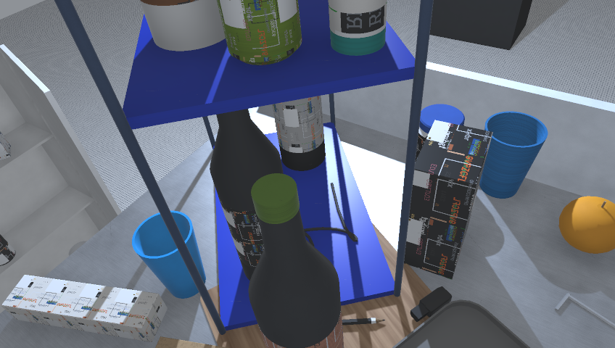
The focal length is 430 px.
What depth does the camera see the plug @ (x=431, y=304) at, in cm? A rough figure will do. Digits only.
52

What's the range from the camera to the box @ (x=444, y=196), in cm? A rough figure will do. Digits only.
47

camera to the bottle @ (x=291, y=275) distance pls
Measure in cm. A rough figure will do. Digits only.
32

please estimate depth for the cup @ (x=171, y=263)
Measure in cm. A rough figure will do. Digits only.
51

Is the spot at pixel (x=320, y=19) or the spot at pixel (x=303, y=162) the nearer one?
spot at pixel (x=320, y=19)

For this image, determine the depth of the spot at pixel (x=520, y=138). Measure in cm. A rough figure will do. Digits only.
63

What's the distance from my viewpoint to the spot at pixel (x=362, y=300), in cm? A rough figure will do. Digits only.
55

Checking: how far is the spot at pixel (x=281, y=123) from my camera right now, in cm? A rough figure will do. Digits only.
66

